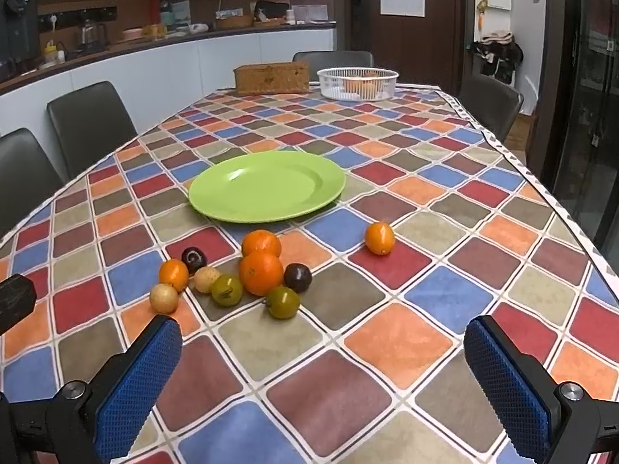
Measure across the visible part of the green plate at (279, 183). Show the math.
Actual span ≈ 21.9 cm
Edge pixels: (189, 197), (344, 176)
Apparent span = √((344 − 189)² + (197 − 176)²) = 156 px
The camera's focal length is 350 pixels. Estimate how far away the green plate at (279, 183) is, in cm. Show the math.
Depth = focal length × actual span / apparent span = 350 × 21.9 / 156 = 49.1 cm
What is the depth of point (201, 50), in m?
2.01
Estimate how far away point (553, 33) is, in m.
1.43
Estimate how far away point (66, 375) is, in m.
0.21
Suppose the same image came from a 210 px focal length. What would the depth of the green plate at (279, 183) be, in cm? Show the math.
Depth = focal length × actual span / apparent span = 210 × 21.9 / 156 = 29.5 cm
